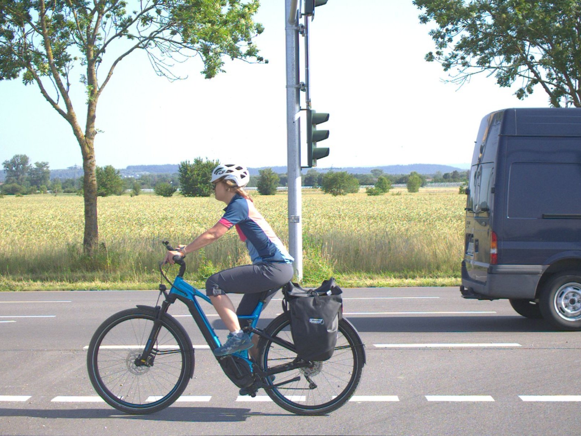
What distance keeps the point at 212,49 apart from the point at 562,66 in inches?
372

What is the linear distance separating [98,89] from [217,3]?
4470 mm

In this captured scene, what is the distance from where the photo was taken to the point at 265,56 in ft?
115

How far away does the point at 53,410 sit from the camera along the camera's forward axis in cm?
901

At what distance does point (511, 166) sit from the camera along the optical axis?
14266 mm

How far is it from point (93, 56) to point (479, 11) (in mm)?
10501

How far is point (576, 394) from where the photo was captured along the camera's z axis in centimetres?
953

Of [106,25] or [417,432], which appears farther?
[106,25]

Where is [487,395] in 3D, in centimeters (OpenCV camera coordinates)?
(152, 136, 963)

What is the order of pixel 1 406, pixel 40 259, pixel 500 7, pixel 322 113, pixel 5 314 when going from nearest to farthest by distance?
pixel 1 406 < pixel 5 314 < pixel 322 113 < pixel 500 7 < pixel 40 259

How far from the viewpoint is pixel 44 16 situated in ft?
121

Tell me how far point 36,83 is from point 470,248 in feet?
74.6

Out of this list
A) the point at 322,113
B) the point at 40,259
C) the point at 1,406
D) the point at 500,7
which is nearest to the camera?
the point at 1,406

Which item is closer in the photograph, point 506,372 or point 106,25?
point 506,372

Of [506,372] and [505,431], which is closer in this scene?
[505,431]

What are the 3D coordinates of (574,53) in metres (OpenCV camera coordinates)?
(7.42, -4.25, 32.57)

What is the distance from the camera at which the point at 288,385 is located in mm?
8531

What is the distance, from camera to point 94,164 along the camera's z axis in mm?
33203

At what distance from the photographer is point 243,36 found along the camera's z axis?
34484mm

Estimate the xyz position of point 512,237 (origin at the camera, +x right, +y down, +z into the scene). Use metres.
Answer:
(2.52, 0.22, 14.17)

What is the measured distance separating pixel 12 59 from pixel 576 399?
29.0 metres

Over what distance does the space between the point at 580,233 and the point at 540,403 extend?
535 centimetres

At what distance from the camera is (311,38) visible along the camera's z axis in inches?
987
